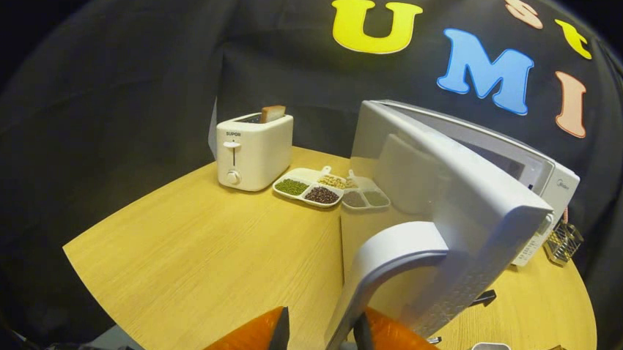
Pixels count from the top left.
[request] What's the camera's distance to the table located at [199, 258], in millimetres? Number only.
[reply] 318
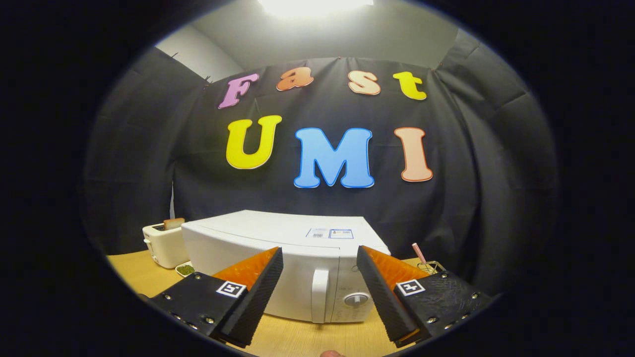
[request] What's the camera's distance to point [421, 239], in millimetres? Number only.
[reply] 586
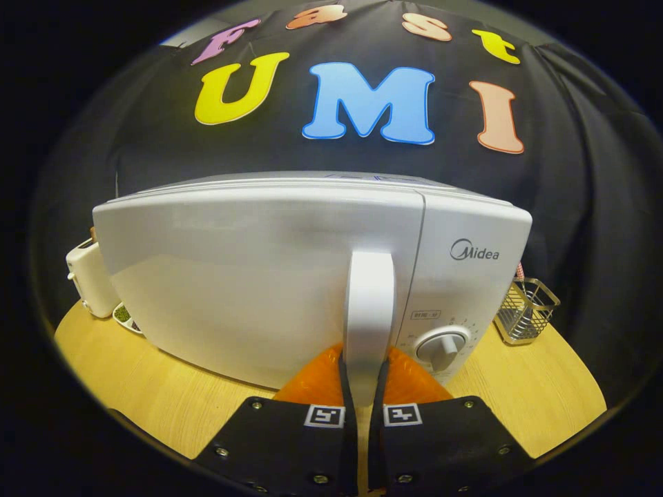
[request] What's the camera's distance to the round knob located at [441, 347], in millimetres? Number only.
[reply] 120
